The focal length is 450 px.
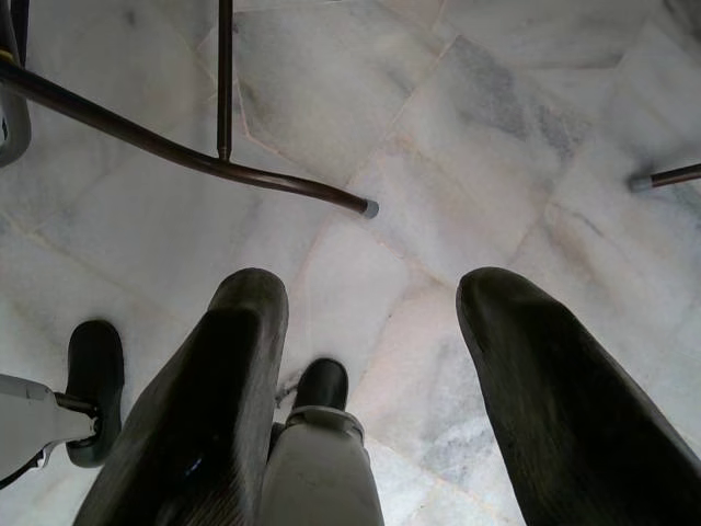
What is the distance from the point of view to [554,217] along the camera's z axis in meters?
0.685

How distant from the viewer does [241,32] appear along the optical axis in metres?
0.707

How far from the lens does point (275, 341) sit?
0.285 ft

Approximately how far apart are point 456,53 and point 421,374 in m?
0.510

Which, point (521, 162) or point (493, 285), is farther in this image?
point (521, 162)

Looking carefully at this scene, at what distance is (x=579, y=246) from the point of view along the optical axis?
2.232 ft

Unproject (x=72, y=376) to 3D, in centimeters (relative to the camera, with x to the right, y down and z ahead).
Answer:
(-36.9, 15.6, 58.3)

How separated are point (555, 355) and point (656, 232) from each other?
766 mm

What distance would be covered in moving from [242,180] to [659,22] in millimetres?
781

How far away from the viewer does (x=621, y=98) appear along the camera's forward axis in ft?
2.380

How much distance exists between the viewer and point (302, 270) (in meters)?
0.656

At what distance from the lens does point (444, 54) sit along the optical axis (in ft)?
2.340

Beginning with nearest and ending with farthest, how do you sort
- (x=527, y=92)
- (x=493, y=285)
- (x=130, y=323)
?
(x=493, y=285) < (x=130, y=323) < (x=527, y=92)

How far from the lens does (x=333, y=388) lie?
0.605 m

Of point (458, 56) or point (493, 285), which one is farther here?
point (458, 56)

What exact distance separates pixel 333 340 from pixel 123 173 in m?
0.402

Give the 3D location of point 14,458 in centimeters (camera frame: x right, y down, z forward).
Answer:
(-30.7, 18.2, 40.3)
